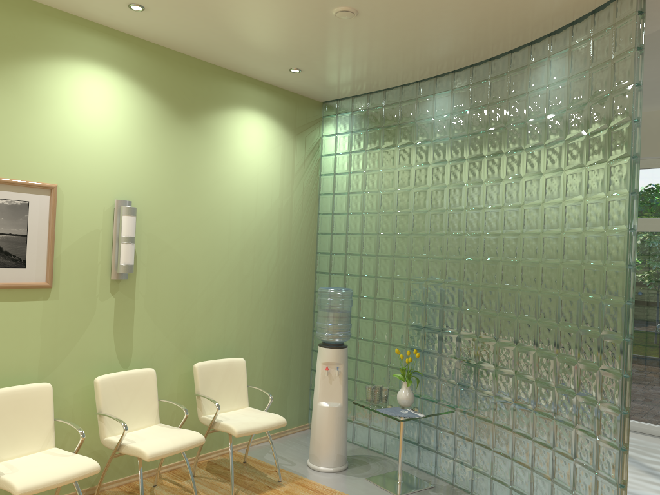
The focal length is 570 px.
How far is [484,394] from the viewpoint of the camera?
14.1ft

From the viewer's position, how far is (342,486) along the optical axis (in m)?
4.43

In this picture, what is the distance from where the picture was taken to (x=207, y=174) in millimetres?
4798

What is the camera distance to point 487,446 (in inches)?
167

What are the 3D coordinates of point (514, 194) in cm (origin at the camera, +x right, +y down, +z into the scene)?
(133, -39, 414)

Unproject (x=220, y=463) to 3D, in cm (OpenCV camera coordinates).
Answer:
(-92, 181, 478)

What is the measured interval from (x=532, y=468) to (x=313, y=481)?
1.67 m

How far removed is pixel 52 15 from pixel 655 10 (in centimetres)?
383

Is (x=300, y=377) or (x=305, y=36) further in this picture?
(x=300, y=377)

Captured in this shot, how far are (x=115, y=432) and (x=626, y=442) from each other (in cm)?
321

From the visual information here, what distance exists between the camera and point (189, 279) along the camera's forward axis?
4694mm

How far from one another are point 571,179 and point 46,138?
3.43 m

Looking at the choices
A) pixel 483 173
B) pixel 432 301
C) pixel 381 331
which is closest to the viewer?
pixel 483 173

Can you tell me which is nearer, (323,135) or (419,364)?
(419,364)

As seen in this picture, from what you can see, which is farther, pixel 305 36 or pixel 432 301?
pixel 432 301

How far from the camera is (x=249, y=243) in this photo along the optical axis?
204 inches

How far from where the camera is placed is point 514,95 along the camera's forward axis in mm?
4180

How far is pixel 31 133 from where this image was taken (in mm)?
3721

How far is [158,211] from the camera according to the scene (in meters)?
4.46

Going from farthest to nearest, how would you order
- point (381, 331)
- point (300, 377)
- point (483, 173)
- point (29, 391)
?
point (300, 377) > point (381, 331) > point (483, 173) > point (29, 391)

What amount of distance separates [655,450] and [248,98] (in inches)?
205

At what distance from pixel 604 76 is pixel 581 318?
1.45m

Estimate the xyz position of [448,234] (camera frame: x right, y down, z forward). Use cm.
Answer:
(98, -11, 470)
